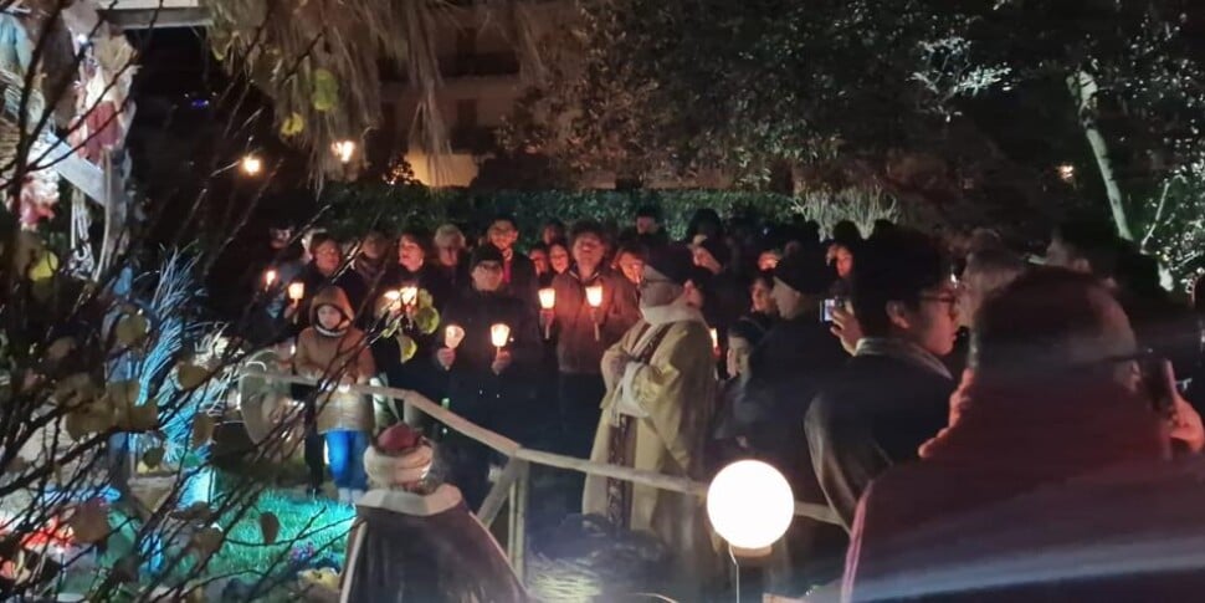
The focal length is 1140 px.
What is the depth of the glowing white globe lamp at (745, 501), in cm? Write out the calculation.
Opposite edges: (753, 459), (753, 554)
True span ≈ 29.1 cm
Apparent span = 554 - 459 = 95 px
Distance from the camera = focal length × true span / apparent span = 1140 × 29.1 / 95 = 349.2 cm
